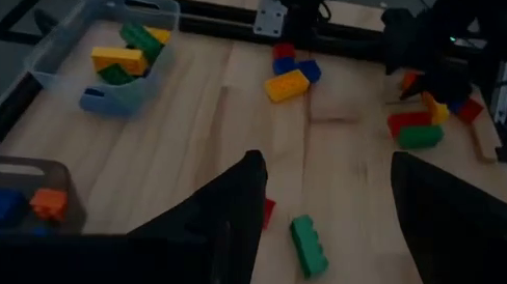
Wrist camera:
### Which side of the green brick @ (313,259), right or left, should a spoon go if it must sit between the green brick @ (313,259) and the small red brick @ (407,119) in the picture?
right

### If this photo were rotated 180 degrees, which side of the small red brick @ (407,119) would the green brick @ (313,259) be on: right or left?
right

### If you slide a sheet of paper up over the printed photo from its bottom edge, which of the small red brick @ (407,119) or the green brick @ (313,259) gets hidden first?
the green brick

